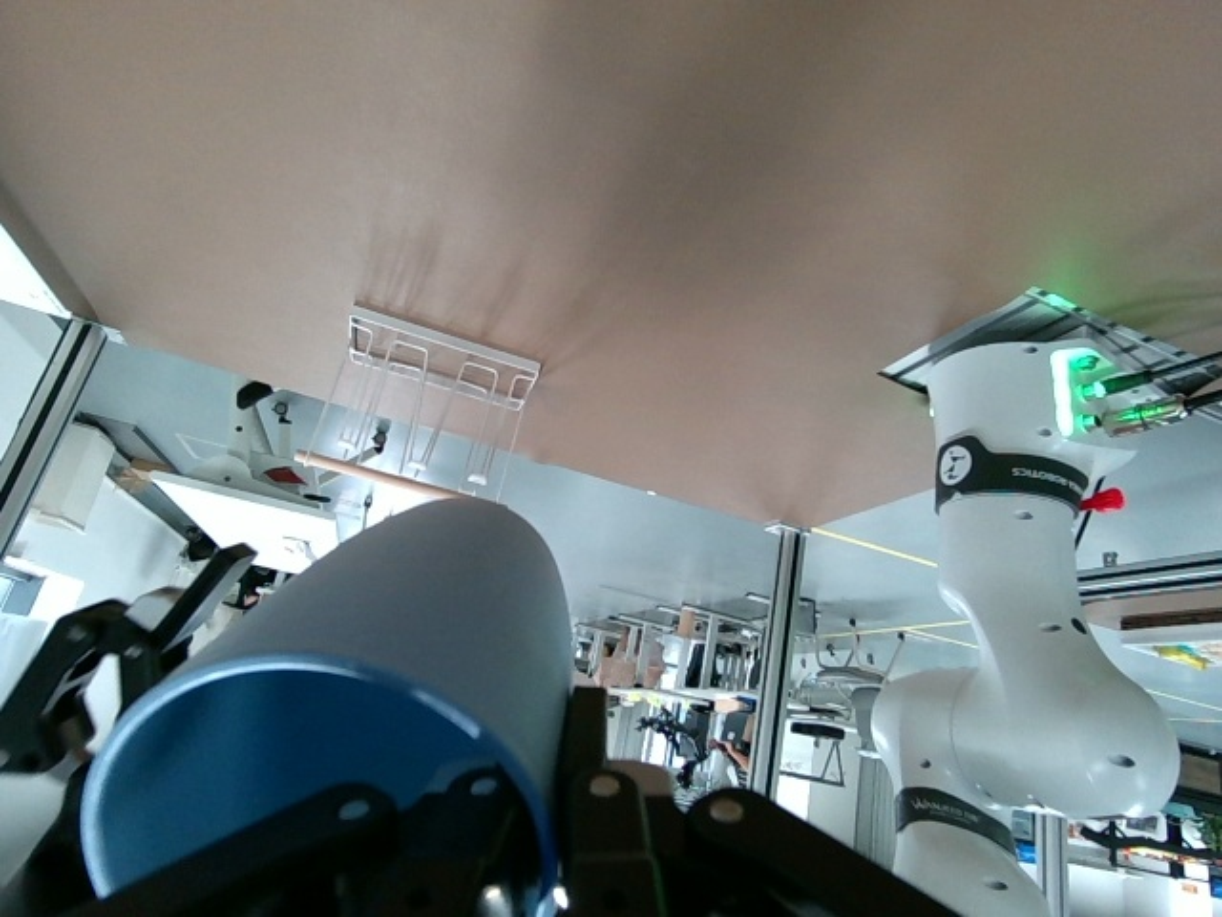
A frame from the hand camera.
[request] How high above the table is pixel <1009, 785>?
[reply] It's 14.9 in up.
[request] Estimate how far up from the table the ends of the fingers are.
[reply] I'd estimate 15.4 in.
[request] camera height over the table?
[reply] It's 15.3 in up.
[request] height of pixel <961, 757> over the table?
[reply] It's 14.3 in up.
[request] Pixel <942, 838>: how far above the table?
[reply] It's 16.7 in up.
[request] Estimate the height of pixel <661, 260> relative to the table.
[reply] It's 0.0 in up.
